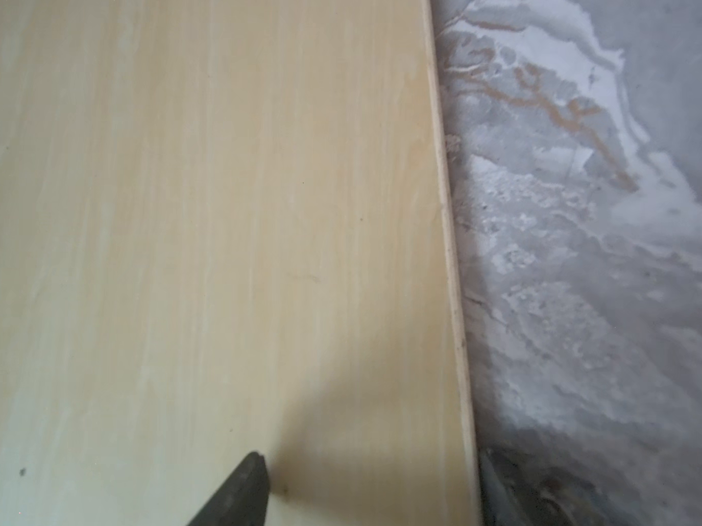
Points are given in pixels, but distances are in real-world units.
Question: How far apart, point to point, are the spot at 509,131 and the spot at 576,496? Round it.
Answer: 10 centimeters

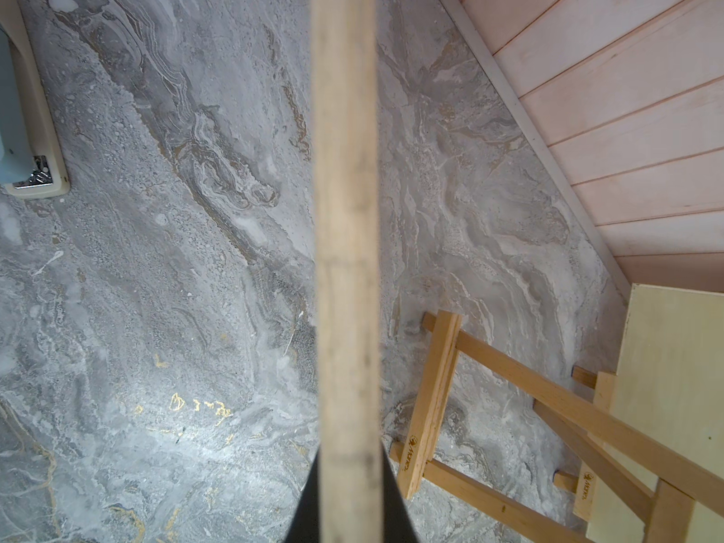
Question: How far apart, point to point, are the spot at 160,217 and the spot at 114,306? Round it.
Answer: 9 centimeters

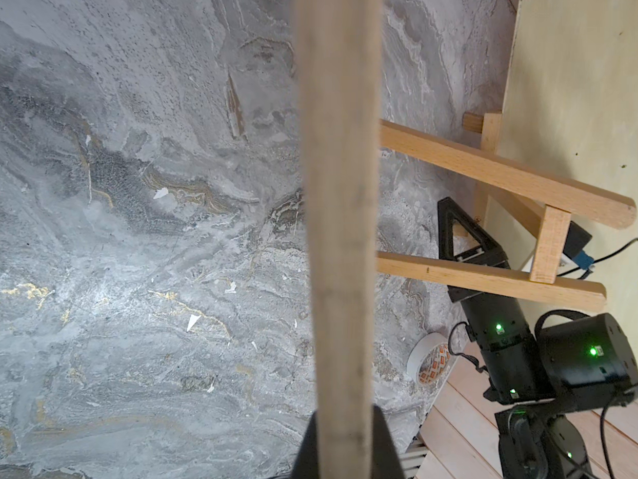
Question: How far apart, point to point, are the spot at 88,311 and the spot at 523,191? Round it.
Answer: 36 centimeters

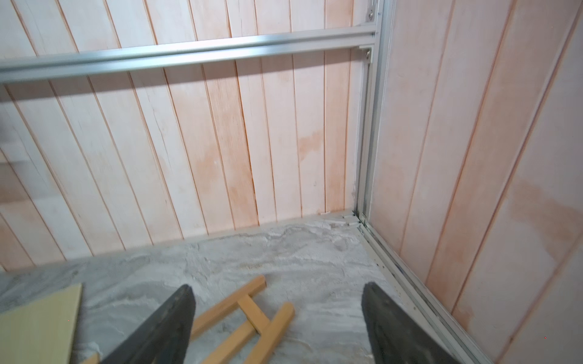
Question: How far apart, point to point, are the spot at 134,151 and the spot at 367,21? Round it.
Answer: 54 centimeters

